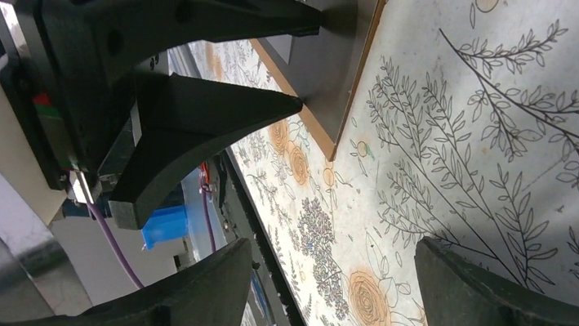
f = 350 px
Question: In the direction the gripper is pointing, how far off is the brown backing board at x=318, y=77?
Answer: Around 10.0 centimetres

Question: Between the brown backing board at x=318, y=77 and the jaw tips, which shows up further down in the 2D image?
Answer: The jaw tips

